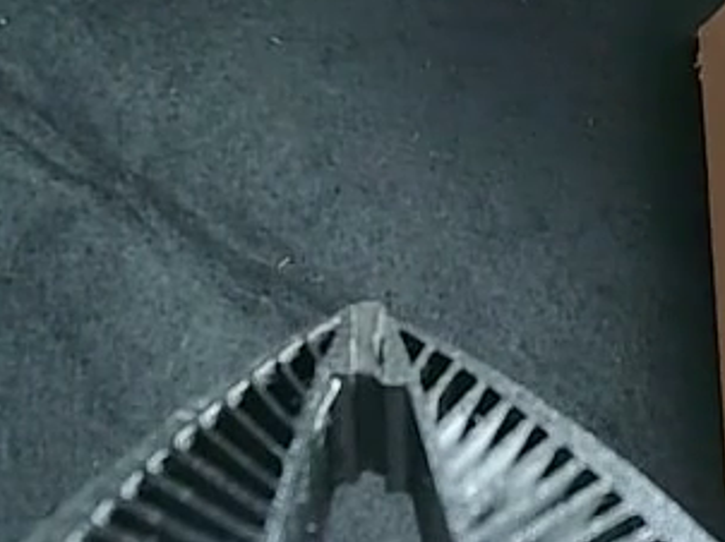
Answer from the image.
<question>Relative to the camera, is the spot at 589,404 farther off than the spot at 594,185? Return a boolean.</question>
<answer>false</answer>
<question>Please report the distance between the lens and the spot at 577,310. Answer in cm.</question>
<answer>28.4 cm</answer>
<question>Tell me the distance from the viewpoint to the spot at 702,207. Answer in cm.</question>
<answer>33.0 cm</answer>
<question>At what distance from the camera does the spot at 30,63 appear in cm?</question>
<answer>26.2 cm</answer>
